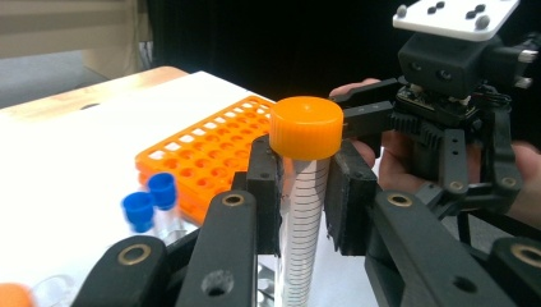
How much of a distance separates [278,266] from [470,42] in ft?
0.477

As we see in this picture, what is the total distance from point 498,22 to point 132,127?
419 mm

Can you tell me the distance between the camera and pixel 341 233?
0.274 ft

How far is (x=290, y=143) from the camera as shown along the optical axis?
0.286 feet

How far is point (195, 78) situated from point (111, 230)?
0.399 meters

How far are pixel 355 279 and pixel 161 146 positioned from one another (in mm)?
249

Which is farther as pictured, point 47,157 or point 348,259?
point 47,157

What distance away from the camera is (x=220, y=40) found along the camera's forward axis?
1.341 meters

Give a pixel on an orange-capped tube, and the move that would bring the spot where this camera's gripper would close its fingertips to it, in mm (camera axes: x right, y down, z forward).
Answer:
(305, 192), offset (2, 7, -18)

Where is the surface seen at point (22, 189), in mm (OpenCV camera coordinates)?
(-255, 38, 283)

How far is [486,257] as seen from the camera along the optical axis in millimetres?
61

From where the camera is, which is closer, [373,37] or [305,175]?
[305,175]

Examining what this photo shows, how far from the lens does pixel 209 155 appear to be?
318 mm

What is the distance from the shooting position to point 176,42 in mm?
1368

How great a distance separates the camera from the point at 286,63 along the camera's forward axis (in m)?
1.185

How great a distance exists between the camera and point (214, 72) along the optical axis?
4.684 ft

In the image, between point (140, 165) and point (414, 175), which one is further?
point (140, 165)

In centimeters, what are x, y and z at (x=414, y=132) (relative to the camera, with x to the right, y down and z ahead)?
(9.7, -1.4, 18.3)
